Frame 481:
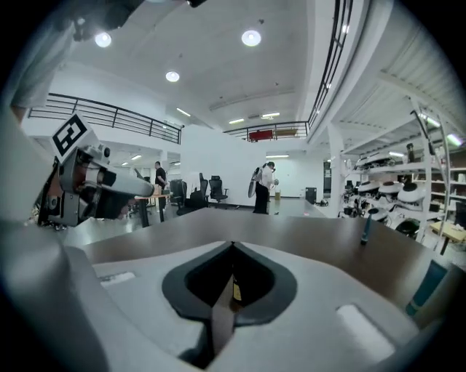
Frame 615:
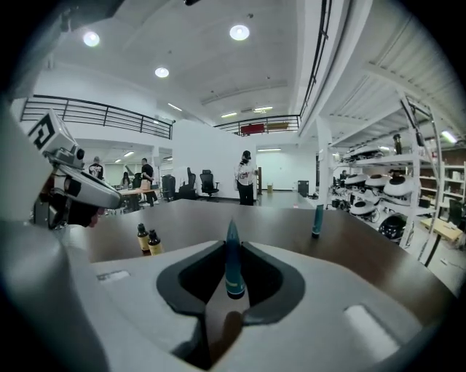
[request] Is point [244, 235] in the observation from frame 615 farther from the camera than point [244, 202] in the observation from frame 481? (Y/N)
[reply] N.
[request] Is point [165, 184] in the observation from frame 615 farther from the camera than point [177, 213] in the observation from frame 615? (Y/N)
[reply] Y.
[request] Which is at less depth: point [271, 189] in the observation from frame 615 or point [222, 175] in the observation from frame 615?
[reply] point [222, 175] in the observation from frame 615
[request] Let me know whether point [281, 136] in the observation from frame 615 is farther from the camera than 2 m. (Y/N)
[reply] Y.
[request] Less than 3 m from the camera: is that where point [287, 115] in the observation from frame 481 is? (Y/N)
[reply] N.
